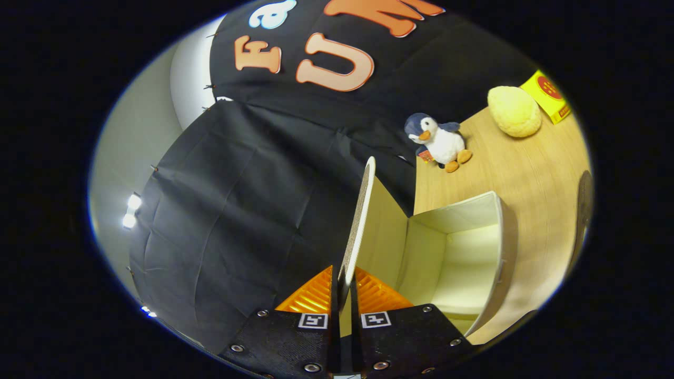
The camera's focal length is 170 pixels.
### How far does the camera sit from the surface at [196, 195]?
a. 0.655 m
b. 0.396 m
a

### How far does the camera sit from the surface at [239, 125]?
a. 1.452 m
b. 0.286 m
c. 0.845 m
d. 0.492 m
c

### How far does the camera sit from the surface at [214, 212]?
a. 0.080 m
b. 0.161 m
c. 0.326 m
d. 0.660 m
d

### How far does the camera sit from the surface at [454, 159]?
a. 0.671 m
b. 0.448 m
b

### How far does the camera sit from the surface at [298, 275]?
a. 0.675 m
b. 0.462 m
a

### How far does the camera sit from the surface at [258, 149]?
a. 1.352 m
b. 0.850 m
b

